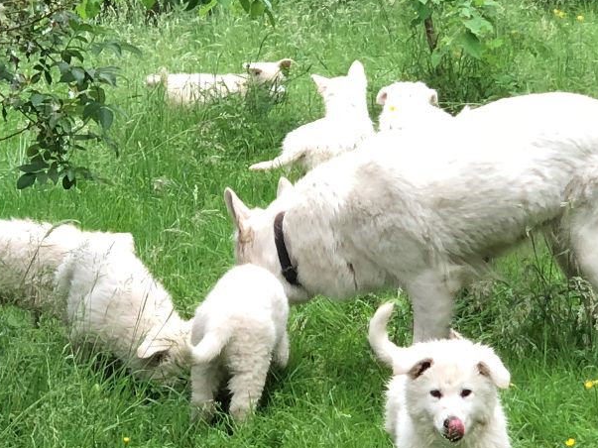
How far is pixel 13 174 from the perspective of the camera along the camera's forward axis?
7.60 m

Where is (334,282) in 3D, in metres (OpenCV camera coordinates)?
(0.17, 0.29, 5.39)

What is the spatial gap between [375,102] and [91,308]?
3567 millimetres

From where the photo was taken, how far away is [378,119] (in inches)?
326

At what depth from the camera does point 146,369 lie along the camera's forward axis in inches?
201

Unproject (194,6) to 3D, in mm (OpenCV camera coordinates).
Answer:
(-432, -904, 4606)

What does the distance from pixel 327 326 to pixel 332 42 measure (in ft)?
17.8

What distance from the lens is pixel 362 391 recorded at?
5006 mm

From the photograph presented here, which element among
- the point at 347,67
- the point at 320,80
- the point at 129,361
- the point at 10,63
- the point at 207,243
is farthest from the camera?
the point at 347,67

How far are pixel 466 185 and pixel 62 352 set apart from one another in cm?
197

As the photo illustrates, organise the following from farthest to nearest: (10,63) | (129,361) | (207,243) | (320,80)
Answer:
(320,80)
(207,243)
(129,361)
(10,63)

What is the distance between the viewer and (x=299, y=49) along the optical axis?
10534mm

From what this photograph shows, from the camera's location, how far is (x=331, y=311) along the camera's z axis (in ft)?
19.6

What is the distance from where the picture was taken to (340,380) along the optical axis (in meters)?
5.18

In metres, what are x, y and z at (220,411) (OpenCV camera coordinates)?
(-0.35, 0.83, 4.92)

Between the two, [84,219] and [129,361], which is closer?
[129,361]

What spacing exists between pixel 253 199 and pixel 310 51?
3645 mm

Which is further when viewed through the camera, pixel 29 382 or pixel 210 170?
pixel 210 170

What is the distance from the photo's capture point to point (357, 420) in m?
4.71

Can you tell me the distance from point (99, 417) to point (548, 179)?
226cm

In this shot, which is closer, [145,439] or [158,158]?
[145,439]

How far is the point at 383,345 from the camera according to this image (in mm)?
4186

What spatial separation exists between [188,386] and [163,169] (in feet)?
8.95
